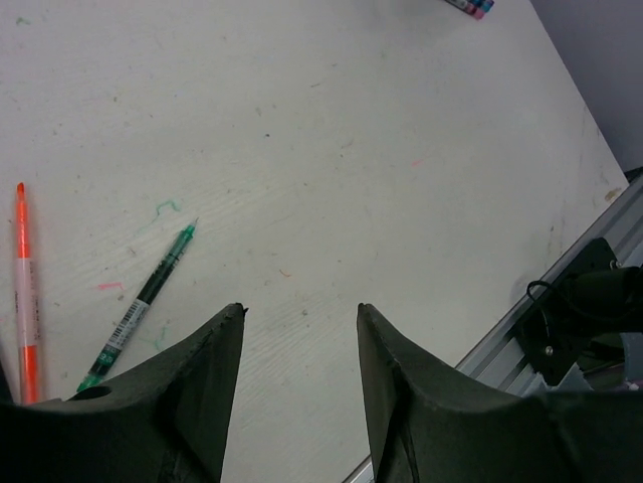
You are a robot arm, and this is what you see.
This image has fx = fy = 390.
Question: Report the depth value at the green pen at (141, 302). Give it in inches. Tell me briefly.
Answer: Depth: 9.6 inches.

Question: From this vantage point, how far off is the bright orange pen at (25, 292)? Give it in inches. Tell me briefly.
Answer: I'd estimate 8.6 inches.

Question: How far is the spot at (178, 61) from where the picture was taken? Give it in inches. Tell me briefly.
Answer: It's about 11.4 inches away.

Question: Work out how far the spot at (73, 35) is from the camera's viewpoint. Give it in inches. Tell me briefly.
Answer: I'd estimate 10.2 inches.

